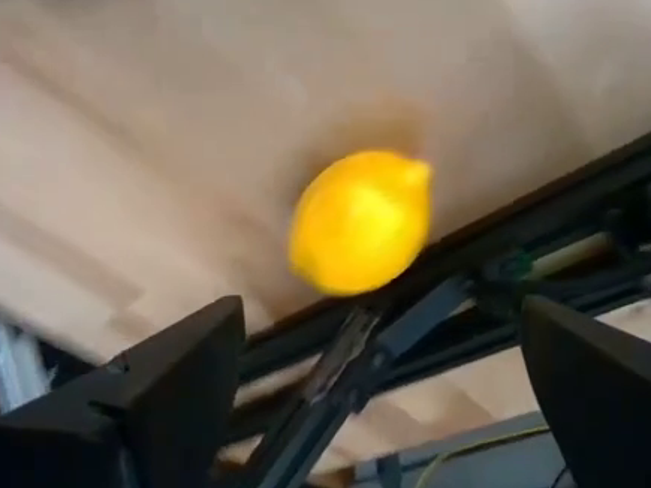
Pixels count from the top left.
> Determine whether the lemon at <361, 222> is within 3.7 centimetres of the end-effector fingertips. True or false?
false
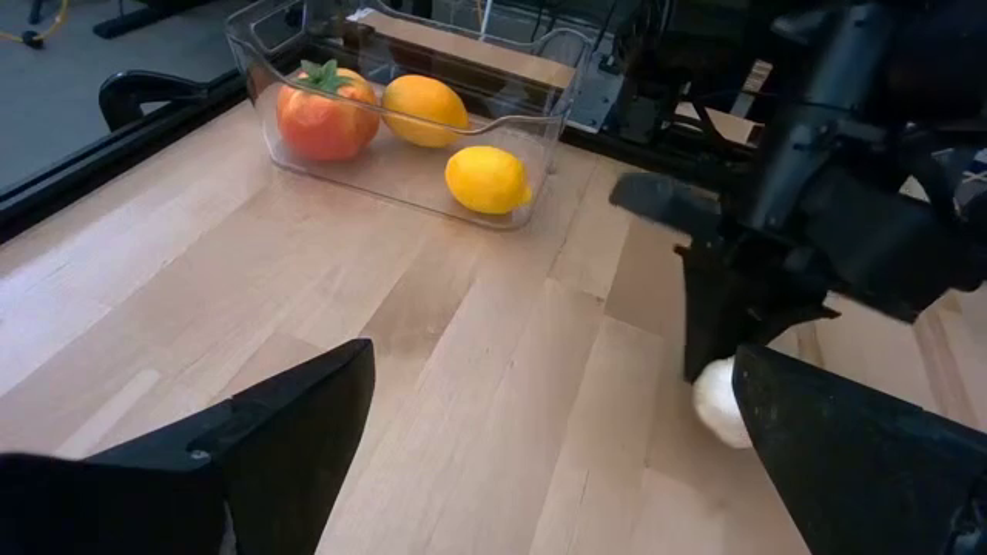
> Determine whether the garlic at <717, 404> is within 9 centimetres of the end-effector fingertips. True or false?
false
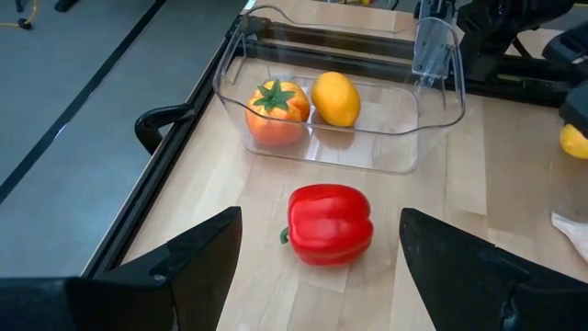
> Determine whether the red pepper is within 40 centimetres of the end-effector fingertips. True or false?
true
